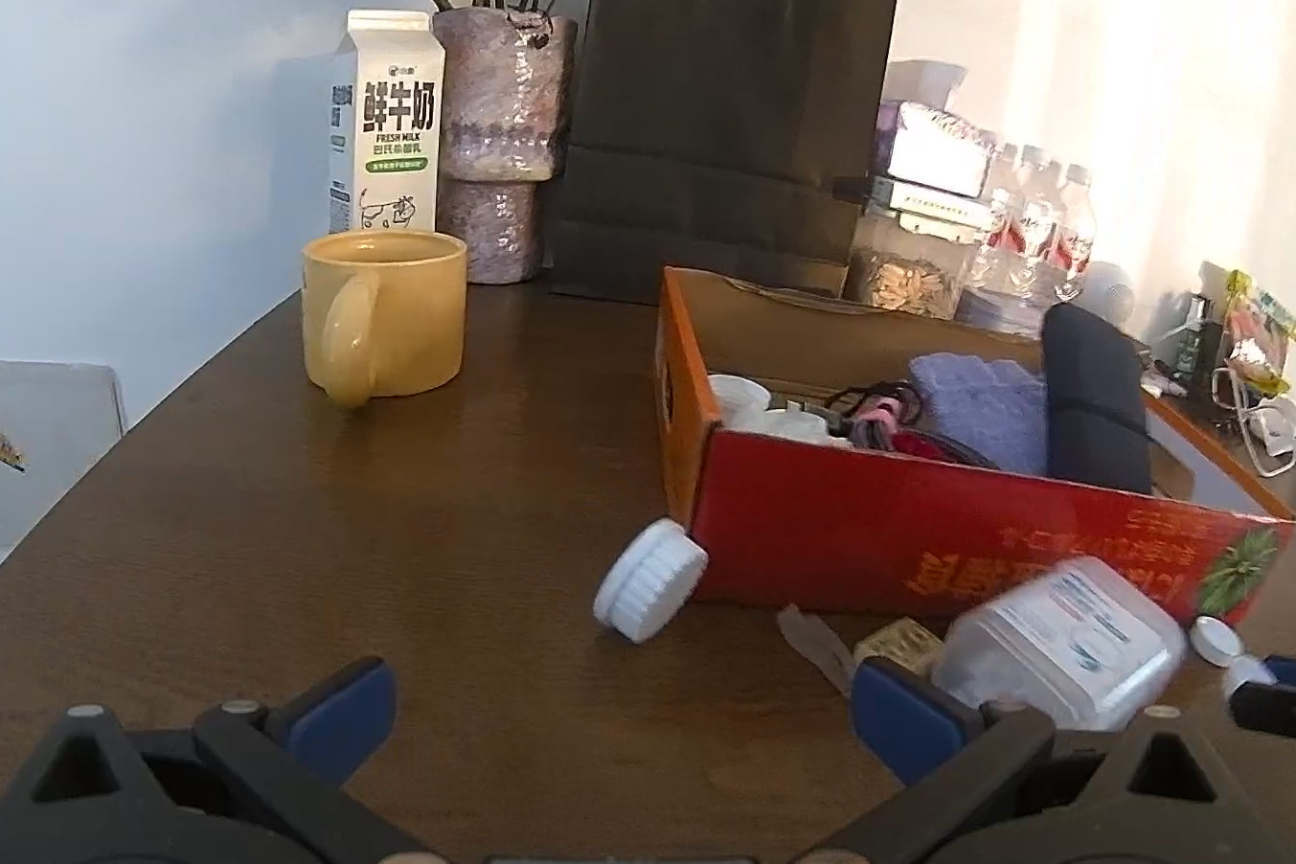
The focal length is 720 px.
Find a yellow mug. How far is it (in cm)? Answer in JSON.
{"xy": [382, 299], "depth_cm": 34.3}
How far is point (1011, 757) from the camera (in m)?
0.08
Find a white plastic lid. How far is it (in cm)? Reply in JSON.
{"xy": [654, 576], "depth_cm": 21.9}
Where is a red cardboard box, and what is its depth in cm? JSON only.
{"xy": [824, 528], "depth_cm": 24.1}
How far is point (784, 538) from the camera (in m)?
0.24
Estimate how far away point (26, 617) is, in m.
0.19
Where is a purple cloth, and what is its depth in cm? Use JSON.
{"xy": [989, 407], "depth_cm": 33.6}
